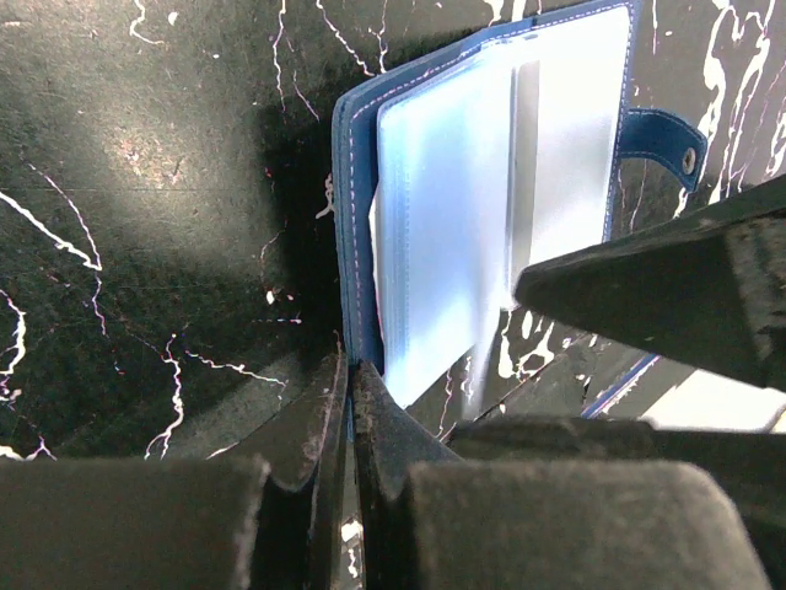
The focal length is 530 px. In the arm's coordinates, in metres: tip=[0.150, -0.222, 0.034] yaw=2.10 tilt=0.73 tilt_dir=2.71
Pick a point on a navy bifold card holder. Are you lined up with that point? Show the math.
Navy bifold card holder: at (486, 135)
Spot straight below the gripper: (308, 332)
Gap right in the image: about 0.053 m
Gap up in the image: about 0.056 m
Image right, in the arm's axes = (cos(yaw), sin(yaw)) = (cos(2.10), sin(2.10)) = (-0.505, 0.863)
Image up, in the arm's axes = (-sin(yaw), cos(yaw)) = (-0.863, -0.505)
Move = gap right * image right + gap up * image up = 0.053 * (-0.505, 0.863) + 0.056 * (-0.863, -0.505) = (-0.075, 0.017) m
Goal = tip + move = (0.150, -0.222) + (-0.075, 0.017) = (0.075, -0.205) m
Distance to move = sqrt((-0.075)^2 + 0.017^2) = 0.077 m
Lined up (within 0.02 m)? 0.077 >= 0.02, so no
